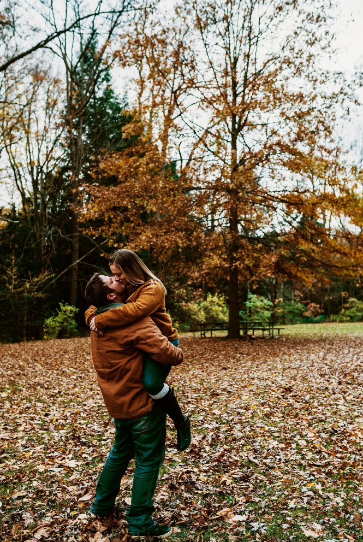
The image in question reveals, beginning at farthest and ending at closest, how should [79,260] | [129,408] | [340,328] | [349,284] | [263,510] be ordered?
[349,284] → [340,328] → [79,260] → [263,510] → [129,408]

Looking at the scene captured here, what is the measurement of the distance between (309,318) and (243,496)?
88.0 feet

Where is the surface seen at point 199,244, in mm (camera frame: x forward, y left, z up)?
(14487, -598, 880)

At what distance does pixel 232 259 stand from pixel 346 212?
3.86 metres

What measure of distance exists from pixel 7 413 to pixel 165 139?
10.4 metres

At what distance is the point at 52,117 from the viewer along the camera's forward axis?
64.1 feet

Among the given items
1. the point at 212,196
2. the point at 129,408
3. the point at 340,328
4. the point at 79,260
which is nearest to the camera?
the point at 129,408

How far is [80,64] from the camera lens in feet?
67.5

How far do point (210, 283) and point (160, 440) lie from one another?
13.7 m

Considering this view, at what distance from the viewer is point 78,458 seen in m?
4.91

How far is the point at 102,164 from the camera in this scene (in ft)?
49.3

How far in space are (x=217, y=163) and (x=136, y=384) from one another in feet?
38.3

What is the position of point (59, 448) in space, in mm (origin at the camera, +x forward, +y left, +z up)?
(5221, 1459, -2120)

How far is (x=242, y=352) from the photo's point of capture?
1277 centimetres

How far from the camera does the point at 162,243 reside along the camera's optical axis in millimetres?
13035

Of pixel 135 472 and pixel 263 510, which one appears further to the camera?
pixel 263 510

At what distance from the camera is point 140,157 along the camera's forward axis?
15.8 m

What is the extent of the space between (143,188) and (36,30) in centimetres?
537

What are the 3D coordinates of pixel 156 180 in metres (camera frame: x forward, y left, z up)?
(13.80, 0.78, 2.86)

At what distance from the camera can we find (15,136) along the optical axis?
59.5 feet

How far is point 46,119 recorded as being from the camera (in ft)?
64.1

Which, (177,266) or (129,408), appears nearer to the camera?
(129,408)

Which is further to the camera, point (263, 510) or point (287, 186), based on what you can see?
point (287, 186)
